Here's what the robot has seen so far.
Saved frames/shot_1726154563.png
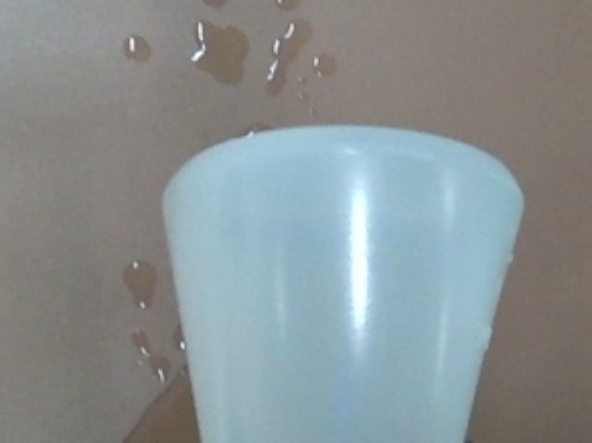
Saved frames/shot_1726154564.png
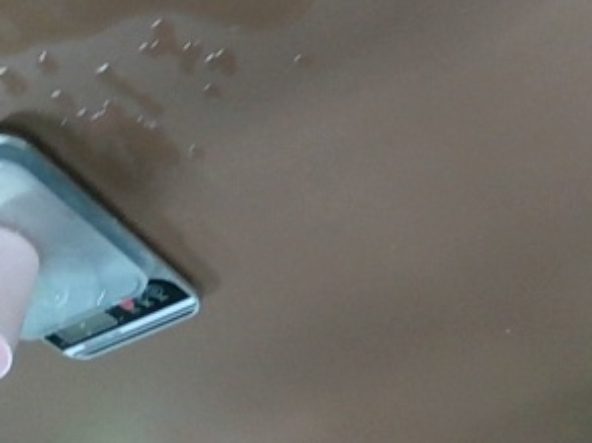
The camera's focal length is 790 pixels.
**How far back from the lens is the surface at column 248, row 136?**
528 mm or so.

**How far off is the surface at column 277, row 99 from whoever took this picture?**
It's roughly 505 mm from the lens.

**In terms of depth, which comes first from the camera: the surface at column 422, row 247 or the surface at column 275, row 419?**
Pretty sure it's the surface at column 422, row 247.

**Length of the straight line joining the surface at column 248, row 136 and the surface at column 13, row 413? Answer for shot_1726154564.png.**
About 440 mm, straight-line.

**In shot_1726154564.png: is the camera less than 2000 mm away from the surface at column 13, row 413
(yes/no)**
yes

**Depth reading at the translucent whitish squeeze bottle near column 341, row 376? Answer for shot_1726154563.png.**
Somewhere near 119 mm.

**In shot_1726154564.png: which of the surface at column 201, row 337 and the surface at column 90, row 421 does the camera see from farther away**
The surface at column 90, row 421.

